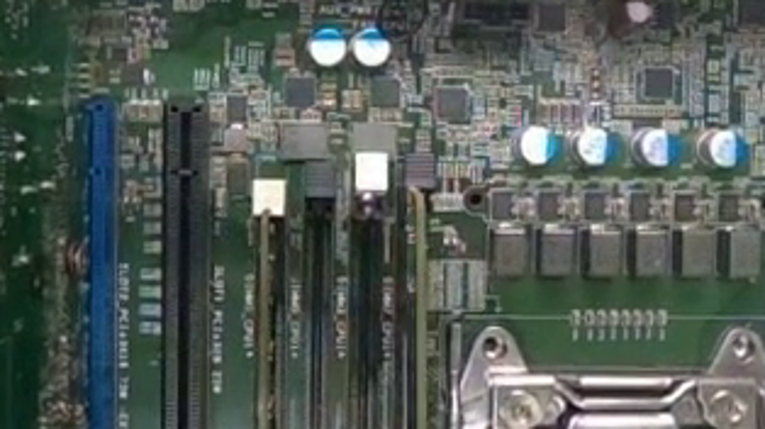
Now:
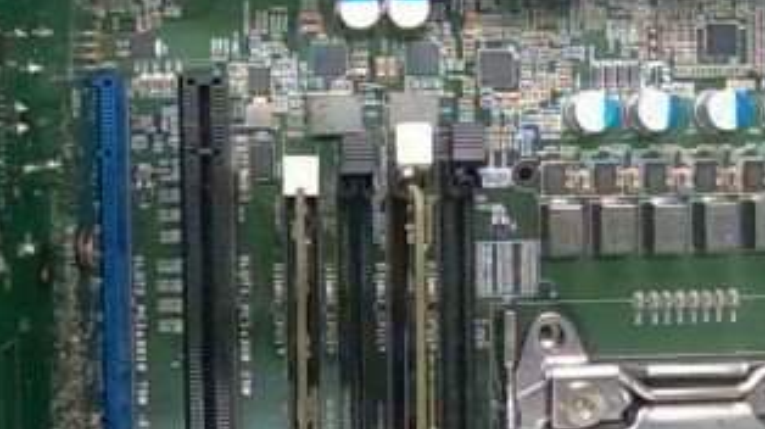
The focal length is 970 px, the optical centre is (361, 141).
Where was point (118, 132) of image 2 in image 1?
[108, 152]
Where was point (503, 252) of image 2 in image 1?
[453, 270]
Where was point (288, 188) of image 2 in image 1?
[257, 209]
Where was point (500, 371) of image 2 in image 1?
[447, 378]
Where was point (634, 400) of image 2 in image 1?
[568, 408]
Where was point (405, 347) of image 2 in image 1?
[362, 353]
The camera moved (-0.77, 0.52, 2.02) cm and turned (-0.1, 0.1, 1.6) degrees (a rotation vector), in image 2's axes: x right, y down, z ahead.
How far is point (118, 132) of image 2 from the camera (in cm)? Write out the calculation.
Match in image 1: (108, 152)
Lens distortion: small
Corrected for the turn = (108, 152) rotated by (0.1, -0.1, -1.6) degrees = (107, 157)
Parallax in y = 157 − 132 = 25 px
Pixels from centre = 157 − 141 = 16 px
Depth = (focal length × move down − pixels from centre × move ahead) ÷ parallax = (970 × 0.52 − 16 × 2.02) ÷ 25 = (504.4 − 32.32) ÷ 25 = 472.08 ÷ 25 = 18.9 cm
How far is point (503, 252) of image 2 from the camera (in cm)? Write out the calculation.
Match in image 1: (453, 270)
Lens distortion: small
Corrected for the turn = (453, 270) rotated by (0.1, -0.1, -1.6) degrees = (455, 266)
Parallax in x = 455 − 503 = -48 px
Pixels from centre = 455 − 361 = 94 px
Depth = (focal length × move right − pixels from centre × move ahead) ÷ parallax = (970 × (-0.77) − 94 × 2.02) ÷ (-48) = (-746.9 − 189.88) ÷ (-48) = -936.78 ÷ (-48) = 19.5 cm
